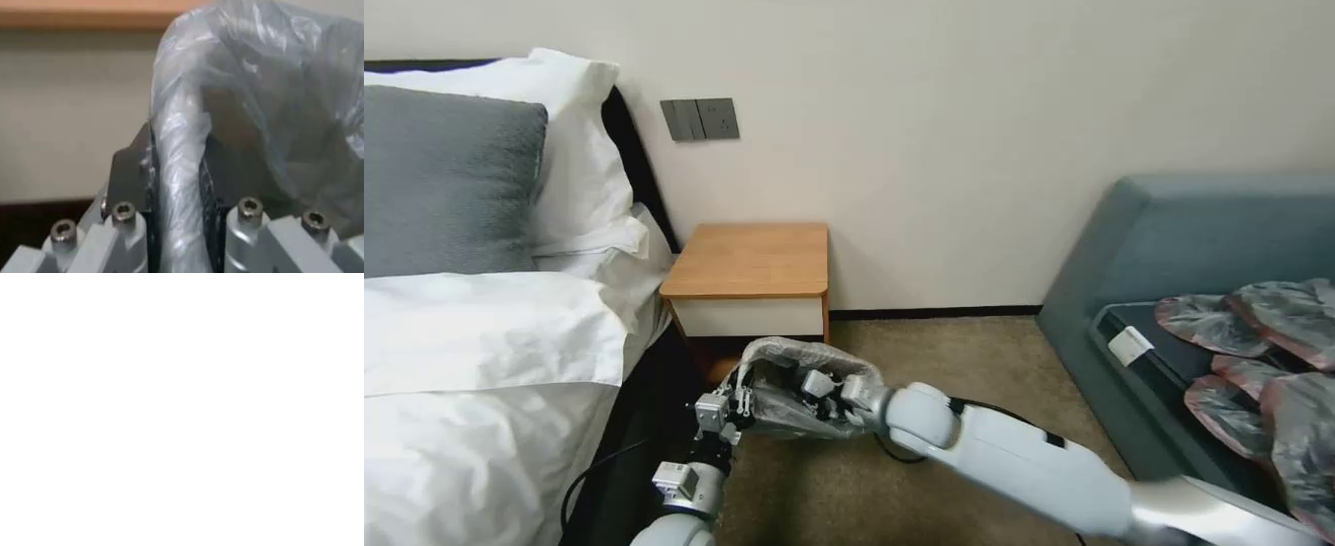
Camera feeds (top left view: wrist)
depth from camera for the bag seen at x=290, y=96 16.8 centimetres
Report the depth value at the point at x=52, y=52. 31.0 centimetres
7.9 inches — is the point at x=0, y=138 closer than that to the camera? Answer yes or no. no
